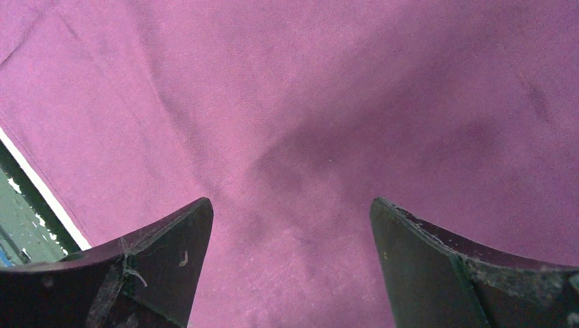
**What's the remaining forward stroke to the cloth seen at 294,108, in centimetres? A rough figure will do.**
About 6 cm.

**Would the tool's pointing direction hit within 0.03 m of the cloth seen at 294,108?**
Yep.

